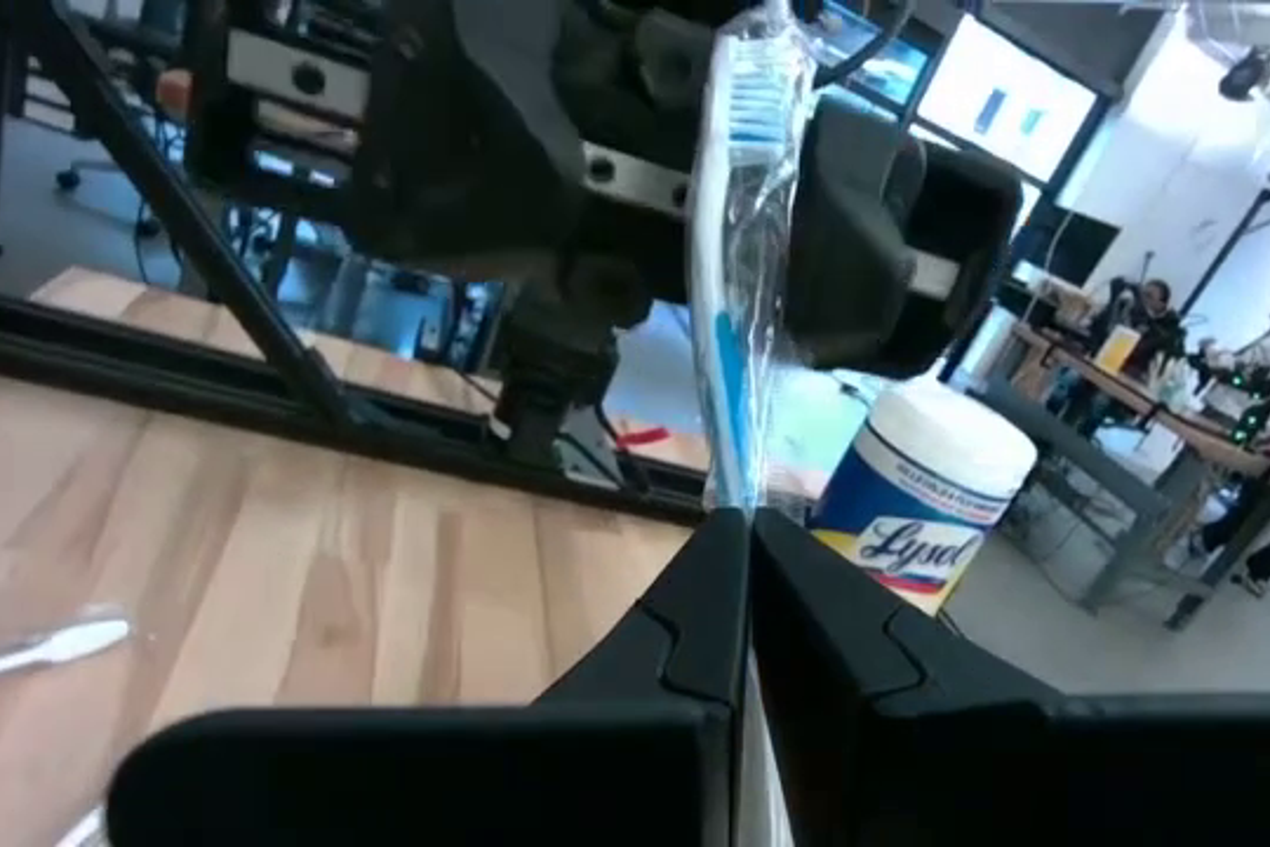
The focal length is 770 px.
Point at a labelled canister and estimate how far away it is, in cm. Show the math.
Pixel: (939, 459)
Edges: (853, 443), (989, 530)
Span in pixels = sqrt((989 - 853)**2 + (530 - 443)**2) = 161 px
Physical span ~ 9.8 cm
Depth = focal length * physical span / span in pixels = 770 * 9.8 / 161 = 46.9 cm
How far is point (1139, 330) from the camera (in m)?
3.37
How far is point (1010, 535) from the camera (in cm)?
346.2
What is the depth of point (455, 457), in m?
0.56
